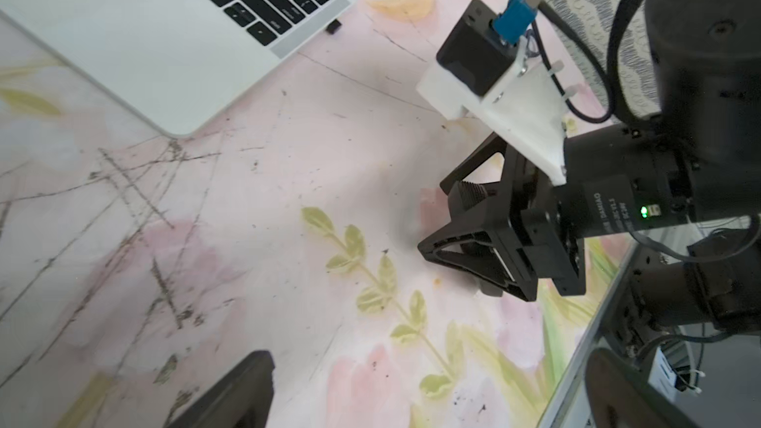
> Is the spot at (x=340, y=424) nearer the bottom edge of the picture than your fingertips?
Yes.
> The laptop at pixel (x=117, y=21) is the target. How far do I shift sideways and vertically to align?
Left 19.7 centimetres / up 7.7 centimetres.
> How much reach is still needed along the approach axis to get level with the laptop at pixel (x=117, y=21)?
16.6 centimetres.
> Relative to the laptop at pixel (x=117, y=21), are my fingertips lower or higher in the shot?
Lower.
